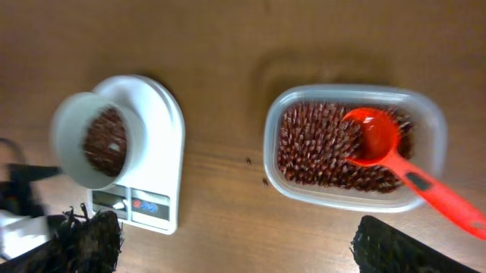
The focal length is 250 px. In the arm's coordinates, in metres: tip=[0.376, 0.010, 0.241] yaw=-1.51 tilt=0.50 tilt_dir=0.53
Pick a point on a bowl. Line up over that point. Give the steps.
Bowl: pixel (399, 201)
Spot straight below the gripper: (281, 169)
Error right in the image ≈ 0.114 m
Error up in the image ≈ -0.025 m
Image right, in the arm's axes = (cos(yaw), sin(yaw)) = (cos(-1.51), sin(-1.51)) = (0.061, -0.998)
Image up, in the arm's axes = (-sin(yaw), cos(yaw)) = (0.998, 0.061)
Move = error right × image right + error up × image up = 0.114 × (0.061, -0.998) + (-0.025) × (0.998, 0.061) = (-0.018, -0.115) m
Target = tip + move = (0.376, 0.010) + (-0.018, -0.115) = (0.358, -0.105) m
Length of the move = √((-0.018)² + (-0.115)²) = 0.116 m
Already lined up (within 0.02 m)? 0.116 ≥ 0.02, so no
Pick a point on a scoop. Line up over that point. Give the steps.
Scoop: pixel (380, 154)
Spot straight below the gripper: (281, 169)
Error right in the image ≈ 0.100 m
Error up in the image ≈ 0.019 m
Image right, in the arm's axes = (cos(yaw), sin(yaw)) = (cos(-1.51), sin(-1.51)) = (0.061, -0.998)
Image up, in the arm's axes = (-sin(yaw), cos(yaw)) = (0.998, 0.061)
Move = error right × image right + error up × image up = 0.100 × (0.061, -0.998) + 0.019 × (0.998, 0.061) = (0.025, -0.099) m
Target = tip + move = (0.376, 0.010) + (0.025, -0.099) = (0.401, -0.089) m
Length of the move = √(0.025² + (-0.099)²) = 0.102 m
Already lined up (within 0.02 m)? 0.102 ≥ 0.02, so no
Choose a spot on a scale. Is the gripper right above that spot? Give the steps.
Scale: pixel (140, 198)
Spot straight below the gripper: (281, 169)
Error right in the image ≈ -0.211 m
Error up in the image ≈ -0.057 m
Image right, in the arm's axes = (cos(yaw), sin(yaw)) = (cos(-1.51), sin(-1.51)) = (0.061, -0.998)
Image up, in the arm's axes = (-sin(yaw), cos(yaw)) = (0.998, 0.061)
Move = error right × image right + error up × image up = -0.211 × (0.061, -0.998) + (-0.057) × (0.998, 0.061) = (-0.070, 0.207) m
Target = tip + move = (0.376, 0.010) + (-0.070, 0.207) = (0.306, 0.217) m
Length of the move = √((-0.070)² + 0.207²) = 0.219 m
Lined up (within 0.02 m)? 0.219 ≥ 0.02, so no
